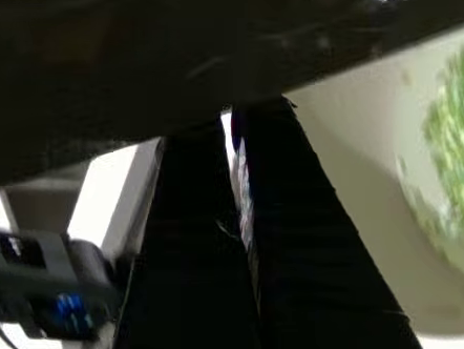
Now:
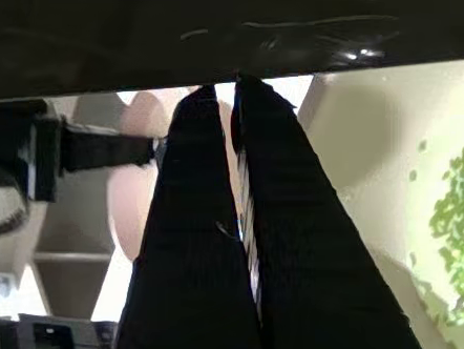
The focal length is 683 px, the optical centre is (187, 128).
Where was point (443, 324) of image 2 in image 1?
[433, 231]
